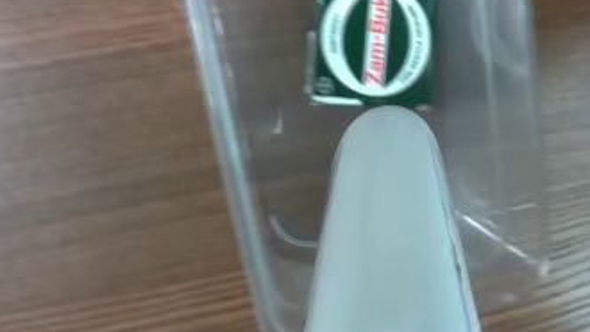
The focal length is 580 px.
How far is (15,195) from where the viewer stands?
318mm

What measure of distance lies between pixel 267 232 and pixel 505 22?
0.599 ft

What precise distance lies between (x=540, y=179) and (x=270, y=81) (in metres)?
0.173

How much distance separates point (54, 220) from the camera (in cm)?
32.1

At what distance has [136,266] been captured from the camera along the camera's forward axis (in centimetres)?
32.7

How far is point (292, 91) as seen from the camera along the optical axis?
32.3cm

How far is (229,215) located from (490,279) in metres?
0.164

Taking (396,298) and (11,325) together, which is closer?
(396,298)

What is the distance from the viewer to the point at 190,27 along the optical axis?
0.315 meters

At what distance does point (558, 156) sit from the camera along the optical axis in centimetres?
34.0

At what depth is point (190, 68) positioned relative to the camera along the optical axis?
1.042 ft

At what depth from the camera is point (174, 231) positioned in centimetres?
32.7

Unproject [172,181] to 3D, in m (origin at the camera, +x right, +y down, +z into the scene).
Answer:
(-0.063, 0.009, 0.323)

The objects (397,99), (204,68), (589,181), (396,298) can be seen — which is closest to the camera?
(396,298)

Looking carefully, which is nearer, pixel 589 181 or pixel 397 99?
pixel 397 99

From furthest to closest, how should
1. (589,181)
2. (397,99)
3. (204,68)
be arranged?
(589,181)
(204,68)
(397,99)

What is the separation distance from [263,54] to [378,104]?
0.068m

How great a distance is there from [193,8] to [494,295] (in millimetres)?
240

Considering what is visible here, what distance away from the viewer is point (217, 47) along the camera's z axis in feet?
1.041

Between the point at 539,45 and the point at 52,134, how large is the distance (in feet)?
0.883

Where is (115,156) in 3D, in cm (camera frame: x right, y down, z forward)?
(-9.0, -0.4, 32.0)

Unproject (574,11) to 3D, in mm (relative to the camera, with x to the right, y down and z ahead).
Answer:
(167, -94, 331)

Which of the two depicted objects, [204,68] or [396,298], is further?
[204,68]
